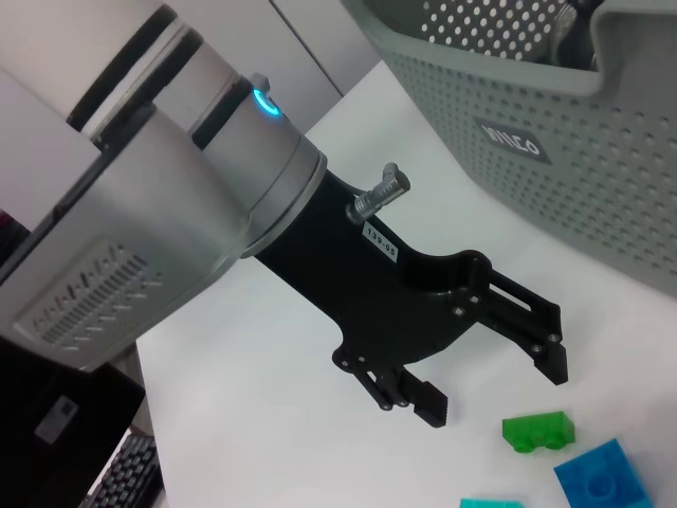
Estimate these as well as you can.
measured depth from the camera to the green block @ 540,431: 309 mm
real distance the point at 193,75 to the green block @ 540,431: 225 mm
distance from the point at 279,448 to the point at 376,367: 166 mm
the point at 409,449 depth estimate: 366 mm
